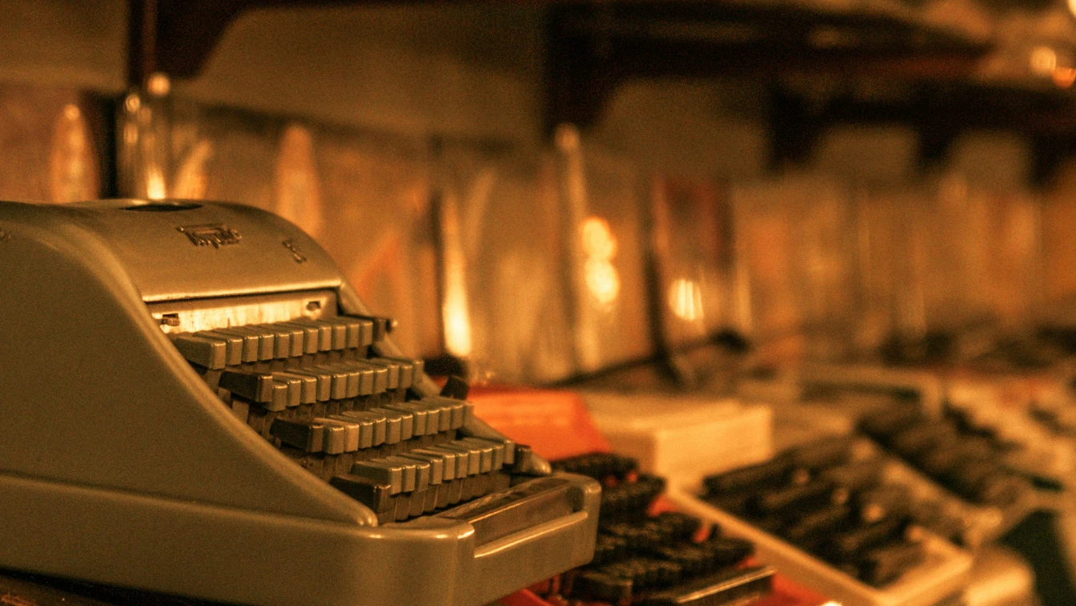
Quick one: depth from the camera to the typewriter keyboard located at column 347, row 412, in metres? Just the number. 1.046
